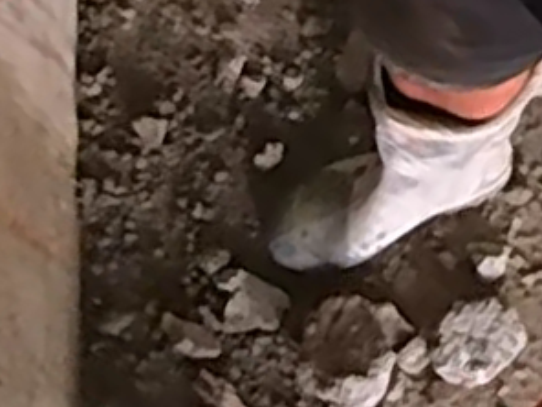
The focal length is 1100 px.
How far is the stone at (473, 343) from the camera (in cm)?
115.8
